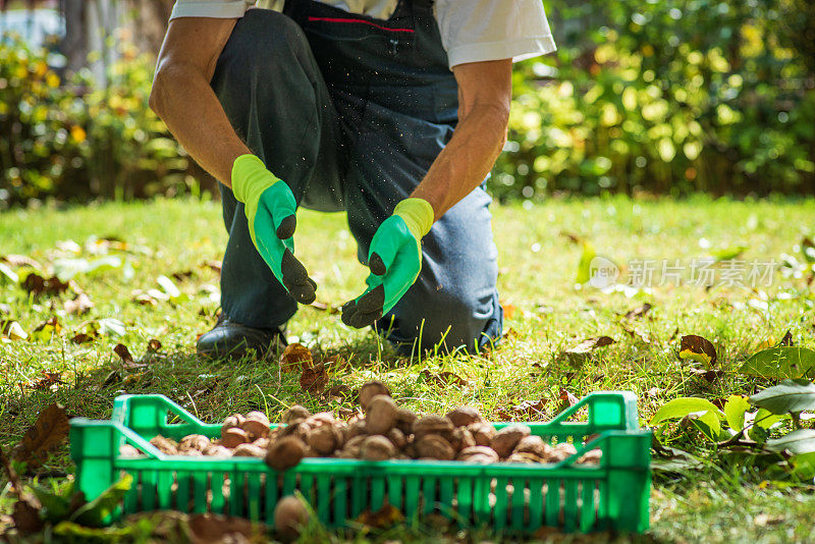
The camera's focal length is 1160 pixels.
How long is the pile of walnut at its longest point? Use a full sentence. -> The physical length of the pile of walnut comes to roughly 1.5 ft.
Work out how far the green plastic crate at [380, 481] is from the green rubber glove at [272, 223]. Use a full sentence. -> Measured in 3D, the distance from the green plastic crate at [380, 481] to the green rubber glove at [272, 223] is 1.3 ft.
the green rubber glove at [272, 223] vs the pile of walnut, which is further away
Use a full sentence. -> In this photo, of the green rubber glove at [272, 223] and the pile of walnut, the more distant one is the green rubber glove.
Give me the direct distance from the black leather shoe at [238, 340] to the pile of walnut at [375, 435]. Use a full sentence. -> The actual distance between the black leather shoe at [238, 340] and the pile of walnut at [375, 435] is close to 1.6 ft.
